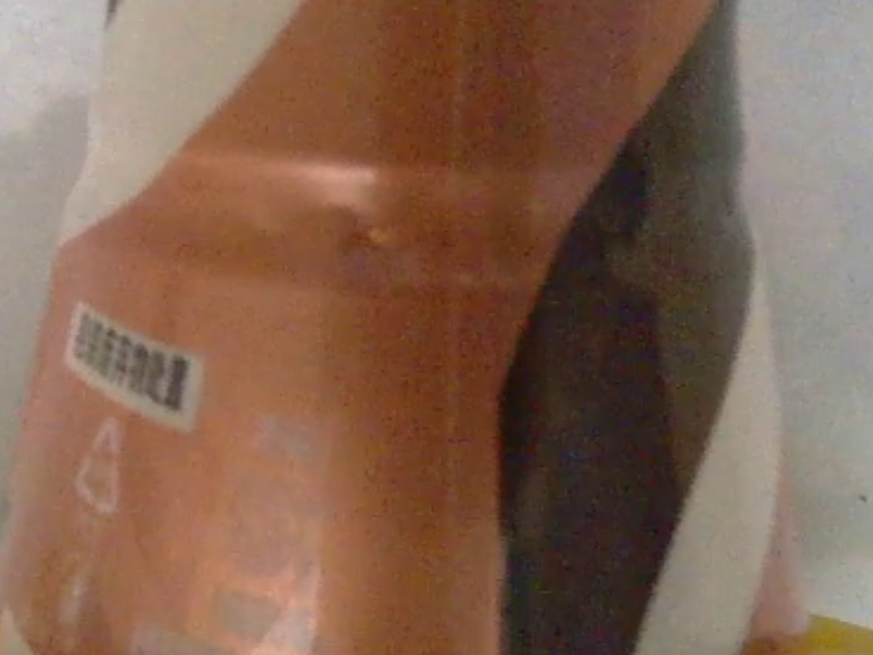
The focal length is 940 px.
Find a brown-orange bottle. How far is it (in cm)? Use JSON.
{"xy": [392, 554], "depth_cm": 5.5}
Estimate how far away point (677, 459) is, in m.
0.06
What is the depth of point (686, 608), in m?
0.06
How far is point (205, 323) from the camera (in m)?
0.06
